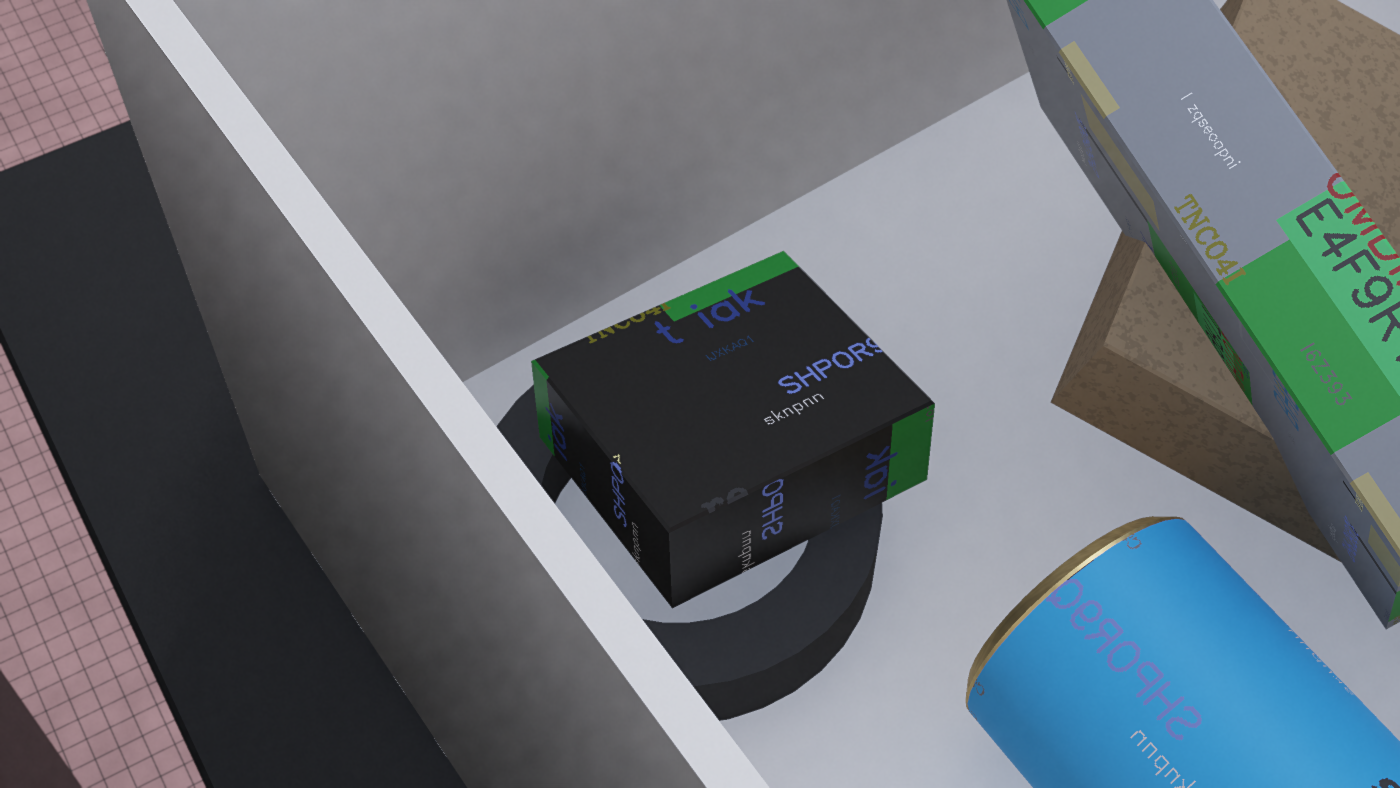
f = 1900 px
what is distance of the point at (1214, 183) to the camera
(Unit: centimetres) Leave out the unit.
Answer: 42.6
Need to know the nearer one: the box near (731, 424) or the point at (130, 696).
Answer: box near (731, 424)
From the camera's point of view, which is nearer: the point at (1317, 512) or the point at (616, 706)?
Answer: point at (616, 706)
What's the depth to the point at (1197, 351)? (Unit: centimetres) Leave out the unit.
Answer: 48.1
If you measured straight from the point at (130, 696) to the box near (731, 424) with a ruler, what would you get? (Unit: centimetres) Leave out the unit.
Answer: 118.7
